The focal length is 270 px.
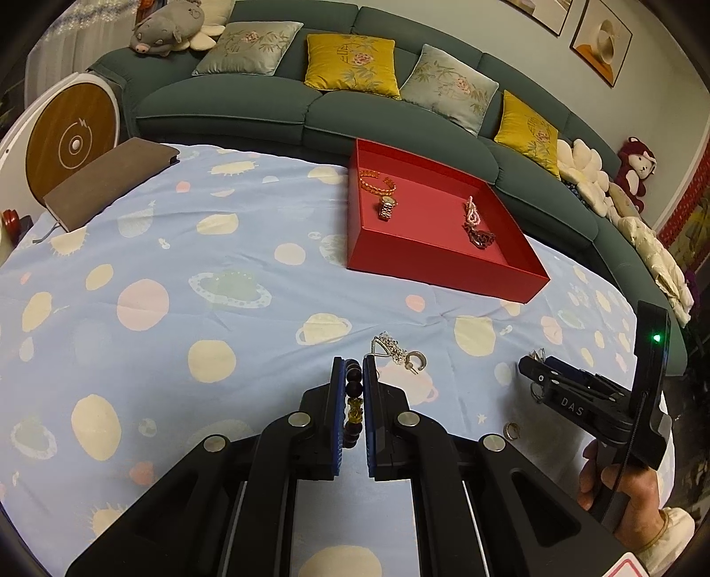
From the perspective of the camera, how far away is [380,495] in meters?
0.144

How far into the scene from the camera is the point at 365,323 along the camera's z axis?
22.8cm

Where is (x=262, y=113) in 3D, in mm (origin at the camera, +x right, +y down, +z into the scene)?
(-306, -598, 706)

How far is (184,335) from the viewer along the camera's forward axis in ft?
0.573

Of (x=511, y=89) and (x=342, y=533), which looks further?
(x=511, y=89)

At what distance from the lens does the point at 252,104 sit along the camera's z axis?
0.692 m

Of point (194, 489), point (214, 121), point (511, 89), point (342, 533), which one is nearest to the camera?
point (194, 489)

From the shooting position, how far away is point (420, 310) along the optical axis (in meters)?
0.253

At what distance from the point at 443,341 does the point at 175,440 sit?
227mm

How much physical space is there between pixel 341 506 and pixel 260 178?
0.360 m

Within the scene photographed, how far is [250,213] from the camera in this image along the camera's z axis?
0.274m

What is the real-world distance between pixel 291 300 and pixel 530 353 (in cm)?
25.8

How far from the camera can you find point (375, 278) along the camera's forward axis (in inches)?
10.34

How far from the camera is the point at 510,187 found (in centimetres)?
85.9

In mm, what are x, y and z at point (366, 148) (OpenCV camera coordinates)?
(16, -232, 382)

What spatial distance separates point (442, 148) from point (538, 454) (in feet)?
2.983

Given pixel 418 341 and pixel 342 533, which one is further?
pixel 418 341
